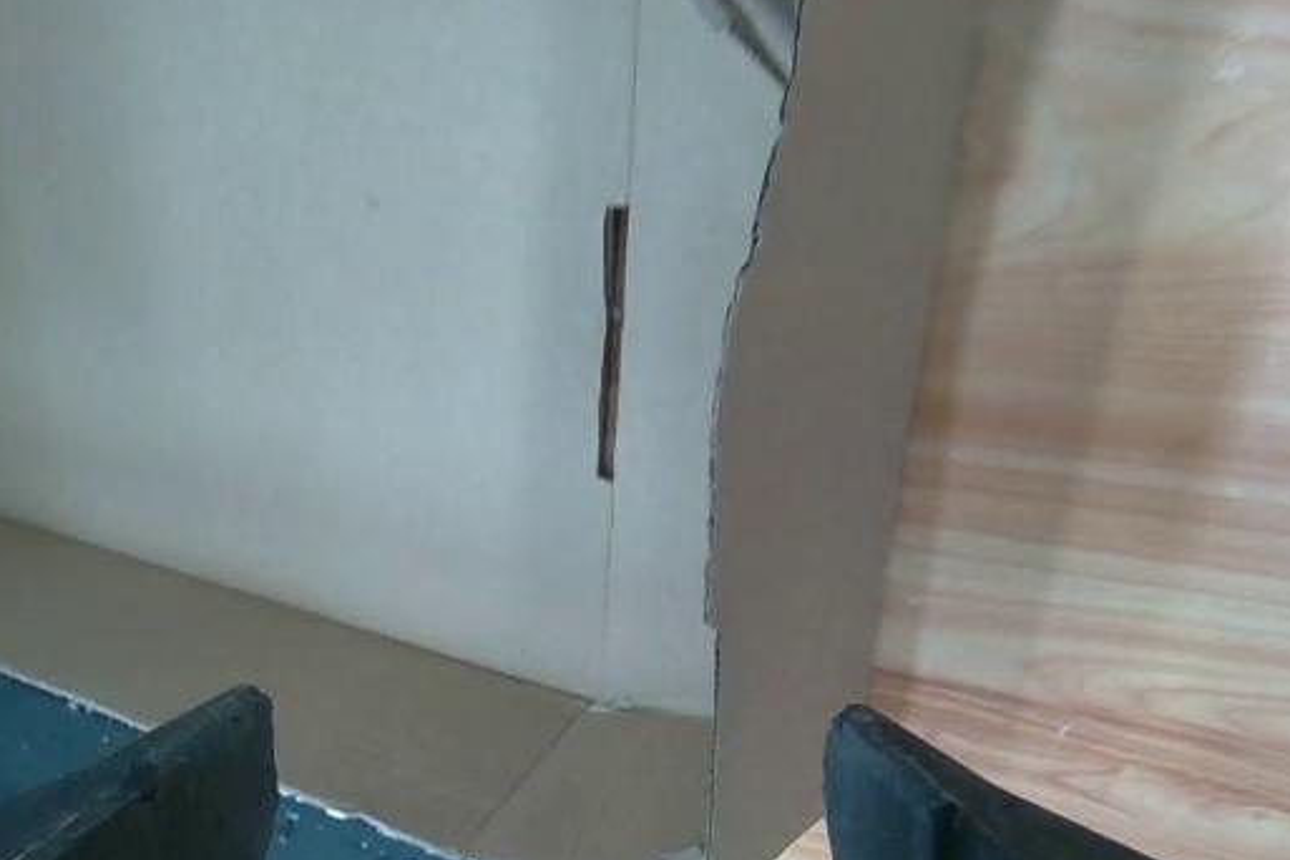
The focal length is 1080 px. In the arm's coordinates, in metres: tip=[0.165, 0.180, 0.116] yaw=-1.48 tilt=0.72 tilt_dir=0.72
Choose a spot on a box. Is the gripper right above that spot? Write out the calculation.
Box: at (204, 305)
Where the gripper would land: (784, 534)
Offset right in the picture ≈ -0.166 m
Offset up in the picture ≈ 0.045 m
Picture right, in the arm's axes = (cos(yaw), sin(yaw)) = (cos(-1.48), sin(-1.48)) = (0.091, -0.996)
Picture up, in the arm's axes = (-sin(yaw), cos(yaw)) = (0.996, 0.091)
Move = offset right * picture right + offset up * picture up = -0.166 * (0.091, -0.996) + 0.045 * (0.996, 0.091) = (0.030, 0.169) m
Goal = tip + move = (0.165, 0.180) + (0.030, 0.169) = (0.195, 0.349) m
Distance to move = sqrt(0.030^2 + 0.169^2) = 0.172 m
Lined up (within 0.02 m)? 0.172 >= 0.02, so no
